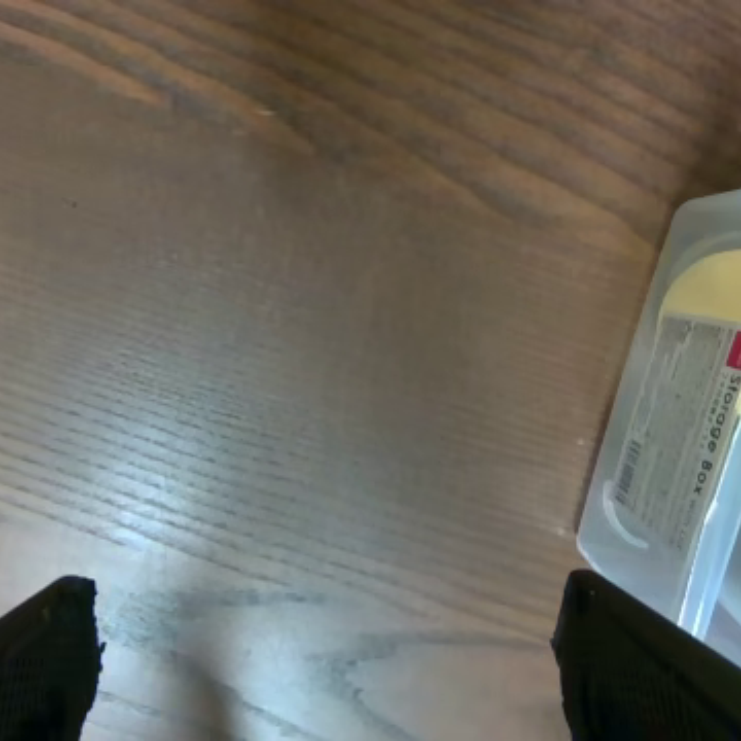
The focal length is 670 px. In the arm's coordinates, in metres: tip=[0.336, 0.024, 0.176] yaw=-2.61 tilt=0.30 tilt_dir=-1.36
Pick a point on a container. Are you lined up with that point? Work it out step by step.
Container: at (694, 425)
Spot straight below the gripper: (269, 373)
Offset right in the picture ≈ 0.141 m
Offset up in the picture ≈ -0.006 m
Picture right, in the arm's axes = (cos(yaw), sin(yaw)) = (cos(-2.61), sin(-2.61)) = (-0.862, -0.507)
Picture up, in the arm's axes = (-sin(yaw), cos(yaw)) = (0.507, -0.862)
Move = offset right × picture right + offset up × picture up = 0.141 × (-0.862, -0.507) + (-0.006) × (0.507, -0.862) = (-0.125, -0.066) m
New position = tip + move = (0.336, 0.024) + (-0.125, -0.066) = (0.211, -0.042) m
Distance to move = √((-0.125)² + (-0.066)²) = 0.141 m
Lined up (within 0.02 m)? 0.141 ≥ 0.02, so no
